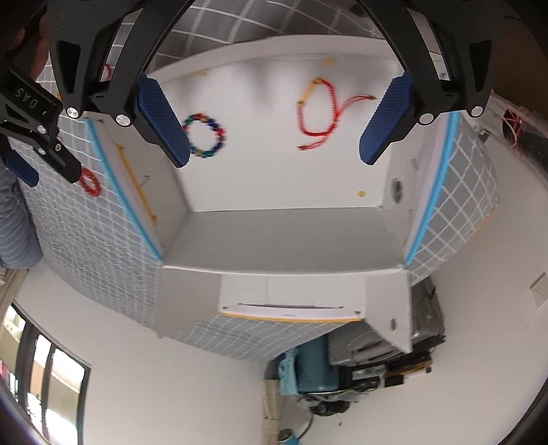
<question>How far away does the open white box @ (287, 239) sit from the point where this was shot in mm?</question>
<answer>280 mm</answer>
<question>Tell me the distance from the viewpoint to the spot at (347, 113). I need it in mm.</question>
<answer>222 mm</answer>
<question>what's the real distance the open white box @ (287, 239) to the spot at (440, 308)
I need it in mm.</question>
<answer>792 mm</answer>
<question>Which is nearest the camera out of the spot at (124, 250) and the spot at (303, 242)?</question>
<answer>The spot at (303, 242)</answer>
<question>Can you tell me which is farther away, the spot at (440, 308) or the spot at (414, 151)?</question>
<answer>The spot at (440, 308)</answer>
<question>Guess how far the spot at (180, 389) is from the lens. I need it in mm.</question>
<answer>747 mm</answer>
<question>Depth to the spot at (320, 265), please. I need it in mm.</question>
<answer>244 mm</answer>
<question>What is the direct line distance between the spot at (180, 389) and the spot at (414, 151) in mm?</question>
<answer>1286 mm</answer>
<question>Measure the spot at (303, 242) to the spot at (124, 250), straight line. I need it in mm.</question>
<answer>535 mm</answer>
